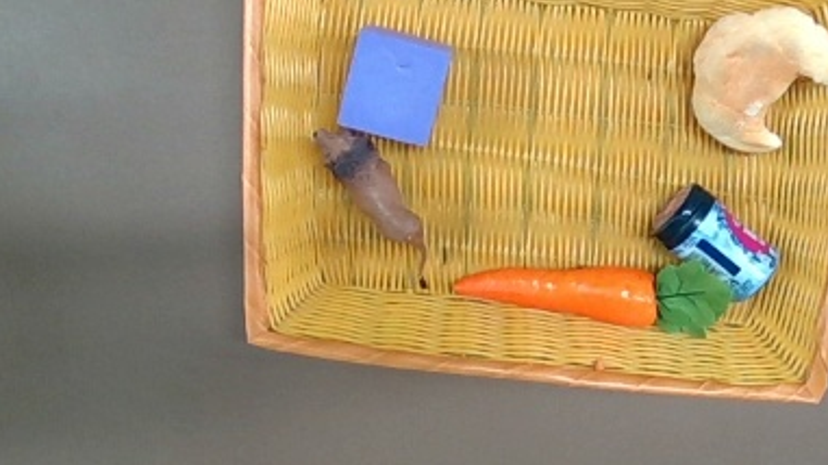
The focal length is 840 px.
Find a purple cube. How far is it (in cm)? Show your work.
Pixel: (396, 81)
Edges: (382, 136), (407, 35)
Size in the image = sqrt((407 - 382)**2 + (136 - 35)**2) = 104 px
Real size ~ 6.5 cm
Distance = focal length * real size / size in the image = 840 * 6.5 / 104 = 52.5 cm
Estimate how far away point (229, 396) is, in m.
0.633
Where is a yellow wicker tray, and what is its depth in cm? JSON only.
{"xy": [566, 140], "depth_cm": 59.4}
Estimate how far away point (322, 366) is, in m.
0.628
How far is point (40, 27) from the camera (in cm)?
59.0
